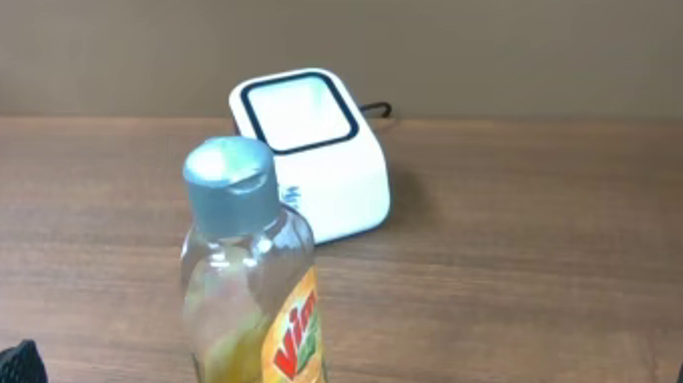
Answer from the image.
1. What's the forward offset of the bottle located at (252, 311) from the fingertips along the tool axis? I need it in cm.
11.1 centimetres or so.
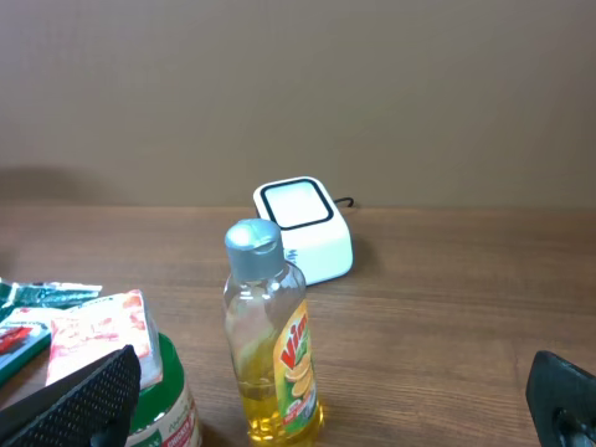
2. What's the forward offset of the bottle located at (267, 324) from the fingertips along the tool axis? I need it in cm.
11.1 centimetres or so.
